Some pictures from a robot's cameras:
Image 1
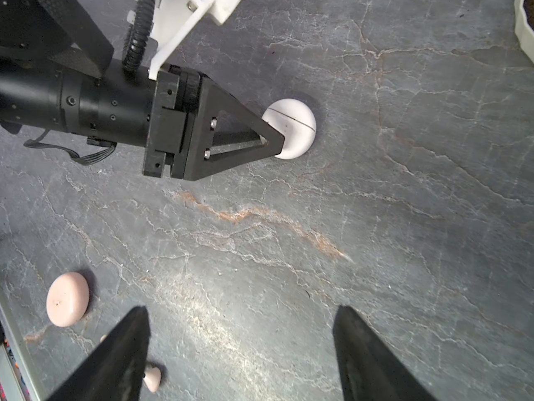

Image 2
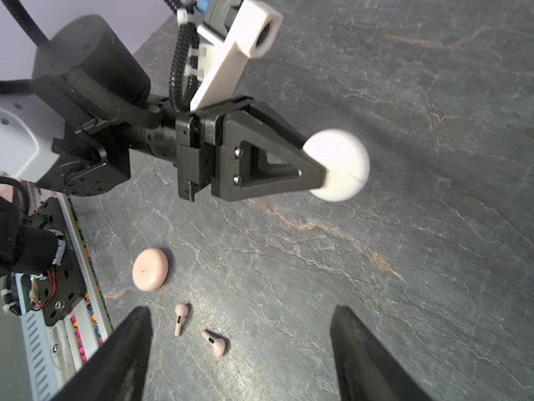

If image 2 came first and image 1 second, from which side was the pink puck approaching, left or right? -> Right.
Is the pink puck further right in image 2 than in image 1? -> Yes.
